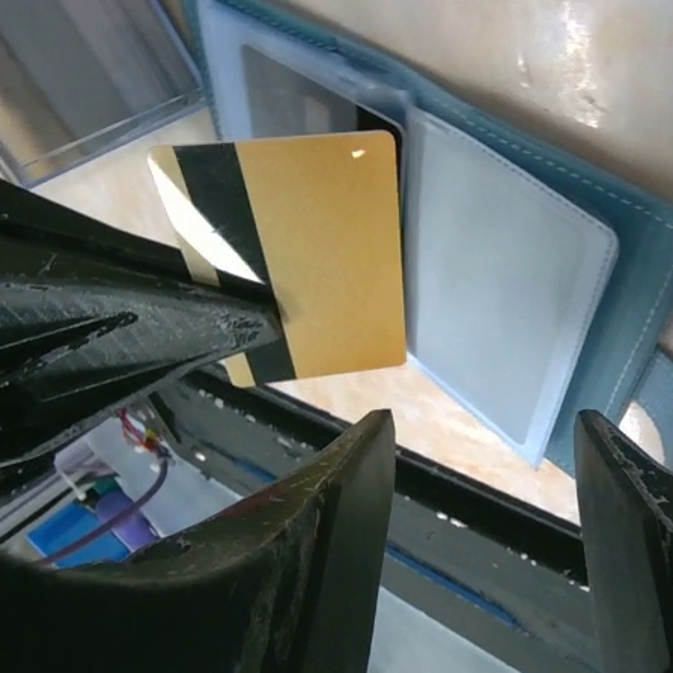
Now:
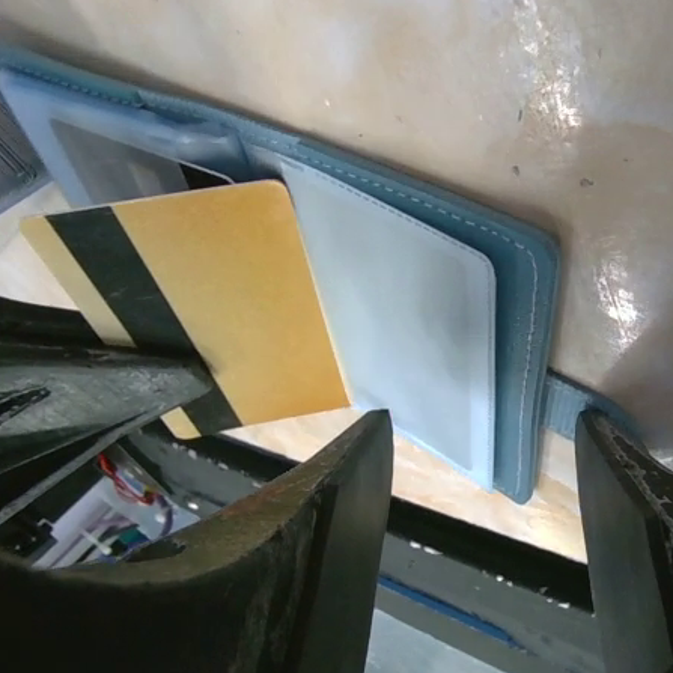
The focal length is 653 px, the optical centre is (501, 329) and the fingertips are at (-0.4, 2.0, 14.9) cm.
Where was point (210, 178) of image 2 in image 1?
[380, 123]
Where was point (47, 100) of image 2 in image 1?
[245, 28]
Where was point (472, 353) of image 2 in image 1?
[564, 325]
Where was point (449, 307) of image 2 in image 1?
[559, 279]
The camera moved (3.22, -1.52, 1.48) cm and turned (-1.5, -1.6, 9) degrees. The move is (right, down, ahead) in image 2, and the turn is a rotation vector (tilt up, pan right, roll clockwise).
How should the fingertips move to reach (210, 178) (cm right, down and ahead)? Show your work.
Same point in image 1: (380, 123)
Lens distortion: small
Corrected for the turn = (380, 123) rotated by (1.5, 1.6, -9) degrees = (366, 125)
Disparity in x = 366 − 210 = 156 px
Pixels from centre = 366 − 501 = -135 px
Depth = (focal length × move right − pixels from centre × move ahead) ÷ disparity = (653 × 3.22 − (-135) × 1.48) ÷ 156 = (2102.66 − (-199.8)) ÷ 156 = 2302.46 ÷ 156 = 14.8 cm
Right of the camera = (x − centre x) × depth ÷ focal length = (210 − 501) × 14.8 ÷ 653 = -6.6 cm
Down from the camera = (y − centre y) × depth ÷ focal length = (178 − 329) × 14.8 ÷ 653 = -3.4 cm
Offset = (right, down, depth) − fingertips = (-6.6, -3.4, 14.8) − (-0.4, 2.0, 14.9) = (-6.2, -5.4, -0.1) cm
Between the fingers? no
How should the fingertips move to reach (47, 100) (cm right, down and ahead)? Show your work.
Same point in image 1: (245, 28)
Lens distortion: small
Corrected for the turn = (245, 28) rotated by (1.5, 1.6, -9) degrees = (218, 53)
Disparity in x = 218 − 47 = 171 px
Pixels from centre = 218 − 501 = -283 px
Depth = (focal length × move right − pixels from centre × move ahead) ÷ disparity = (653 × 3.22 − (-283) × 1.48) ÷ 171 = (2102.66 − (-418.84)) ÷ 171 = 2521.5 ÷ 171 = 14.7 cm
Right of the camera ≈ -10.4 cm
Down from the camera ≈ -5.2 cm
Offset = (right, down, depth) − fingertips = (-10.4, -5.2, 14.7) − (-0.4, 2.0, 14.9) = (-10.0, -7.2, -0.2) cm
Between the fingers? no
